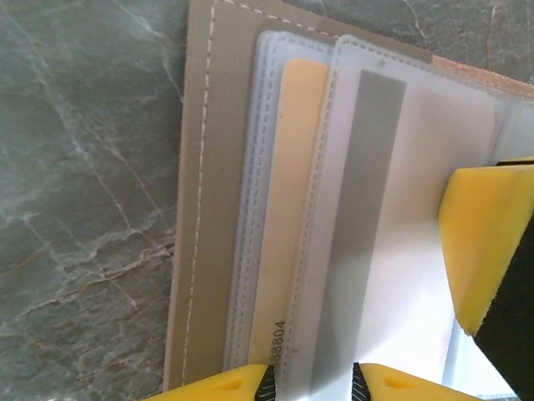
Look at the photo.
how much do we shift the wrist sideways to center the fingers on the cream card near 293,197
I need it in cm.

left by 0.5 cm

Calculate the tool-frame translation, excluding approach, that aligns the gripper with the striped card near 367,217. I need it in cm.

right by 1.3 cm / up by 3.4 cm

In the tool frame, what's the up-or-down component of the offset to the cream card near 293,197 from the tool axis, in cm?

up by 4.1 cm

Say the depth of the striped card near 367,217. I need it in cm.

9.7 cm

